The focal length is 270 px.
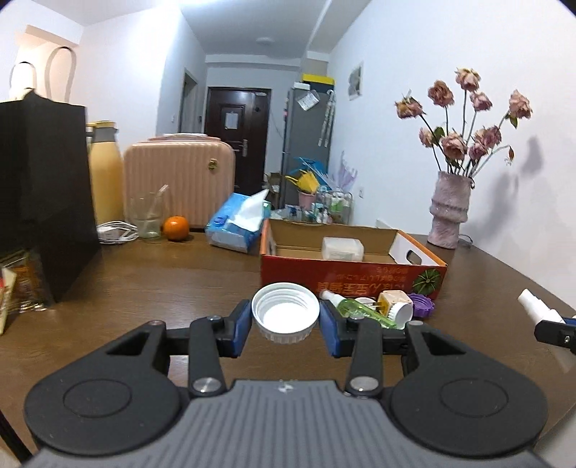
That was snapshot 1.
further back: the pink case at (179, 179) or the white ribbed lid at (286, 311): The pink case.
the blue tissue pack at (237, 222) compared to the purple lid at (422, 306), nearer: The purple lid.
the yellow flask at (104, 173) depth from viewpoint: 23.8 in.
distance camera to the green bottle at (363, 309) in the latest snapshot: 13.8 in.
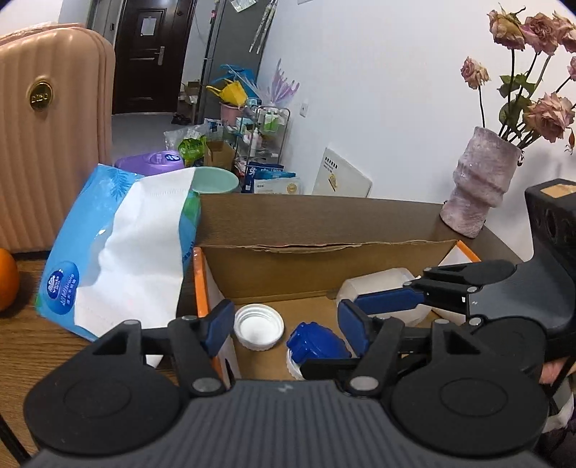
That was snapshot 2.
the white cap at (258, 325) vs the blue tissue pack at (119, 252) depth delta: 2.2 in.
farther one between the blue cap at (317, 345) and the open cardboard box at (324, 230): The open cardboard box.
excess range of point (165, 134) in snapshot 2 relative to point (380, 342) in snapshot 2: 82.6 in.
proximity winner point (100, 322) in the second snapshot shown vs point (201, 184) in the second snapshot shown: Point (100, 322) in the second snapshot shown.
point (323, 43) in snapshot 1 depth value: 114.0 in.
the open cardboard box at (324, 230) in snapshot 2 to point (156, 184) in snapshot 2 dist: 10.5 in.
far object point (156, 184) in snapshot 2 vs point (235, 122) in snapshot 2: Point (235, 122) in snapshot 2.
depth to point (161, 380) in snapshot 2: 2.2 in.
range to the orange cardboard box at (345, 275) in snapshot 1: 16.2 in.
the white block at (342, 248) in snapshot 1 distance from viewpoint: 22.4 in.
